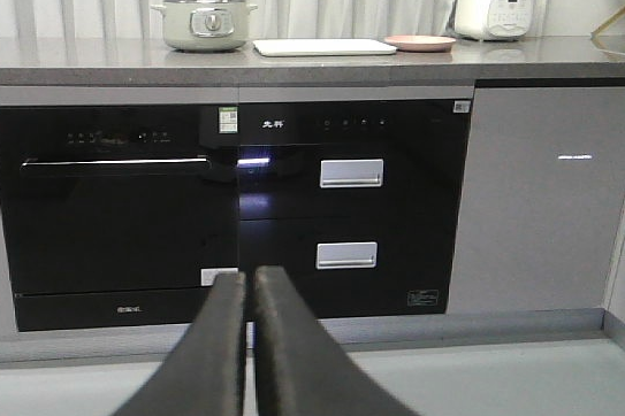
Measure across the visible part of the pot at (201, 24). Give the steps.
True size ≈ 23.3 cm
Opposite edges: (162, 24), (246, 24)
Size in pixels = 246 - 162 = 84 px
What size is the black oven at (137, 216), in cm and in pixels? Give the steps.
True size ≈ 58.7 cm
Opposite edges: (2, 219), (237, 214)
Size in pixels = √((237 - 2)² + (219 - 214)²) = 235 px
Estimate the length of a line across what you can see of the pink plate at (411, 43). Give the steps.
True size ≈ 17.1 cm
Opposite edges: (388, 43), (451, 43)
Size in pixels = 451 - 388 = 63 px
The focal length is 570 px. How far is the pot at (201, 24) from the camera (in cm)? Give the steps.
Distance = focal length × true size / size in pixels = 570 × 23.3 / 84 = 158.1 cm
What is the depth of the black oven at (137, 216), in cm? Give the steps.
Distance = focal length × true size / size in pixels = 570 × 58.7 / 235 = 142.4 cm
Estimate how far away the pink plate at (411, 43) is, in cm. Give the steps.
Distance = focal length × true size / size in pixels = 570 × 17.1 / 63 = 154.7 cm
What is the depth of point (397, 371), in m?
1.57
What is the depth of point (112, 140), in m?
1.40
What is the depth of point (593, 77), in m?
1.44
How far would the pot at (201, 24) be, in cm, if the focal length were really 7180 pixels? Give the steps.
Distance = focal length × true size / size in pixels = 7180 × 23.3 / 84 = 1991.6 cm
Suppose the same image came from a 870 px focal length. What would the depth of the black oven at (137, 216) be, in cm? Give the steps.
Distance = focal length × true size / size in pixels = 870 × 58.7 / 235 = 217.3 cm
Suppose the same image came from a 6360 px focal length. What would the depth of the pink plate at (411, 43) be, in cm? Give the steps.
Distance = focal length × true size / size in pixels = 6360 × 17.1 / 63 = 1726.3 cm
